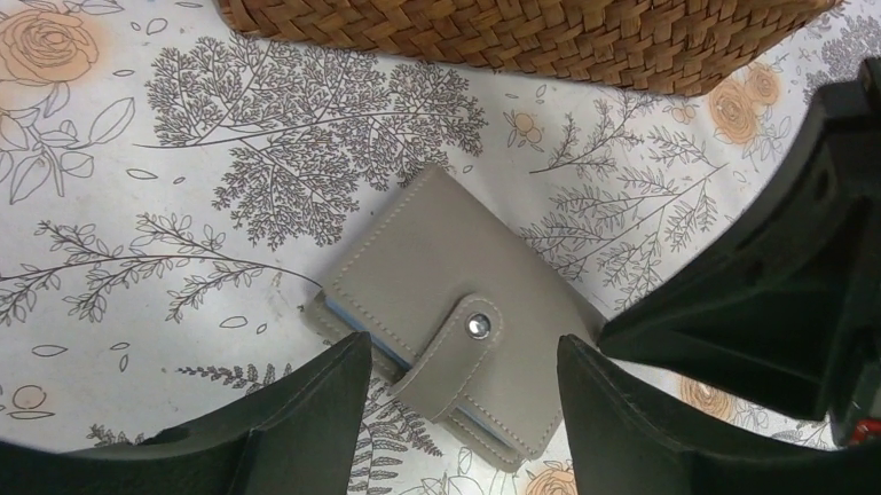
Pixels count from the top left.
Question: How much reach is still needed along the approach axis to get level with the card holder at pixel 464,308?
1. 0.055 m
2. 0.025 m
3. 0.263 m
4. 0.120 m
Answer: 2.

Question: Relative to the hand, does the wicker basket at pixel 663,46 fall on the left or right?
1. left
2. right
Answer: 2.

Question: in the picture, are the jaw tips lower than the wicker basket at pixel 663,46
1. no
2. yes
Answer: 2.

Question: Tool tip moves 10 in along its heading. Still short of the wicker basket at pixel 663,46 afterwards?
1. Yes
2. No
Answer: 2.

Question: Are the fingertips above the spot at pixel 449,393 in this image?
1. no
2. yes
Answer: 2.

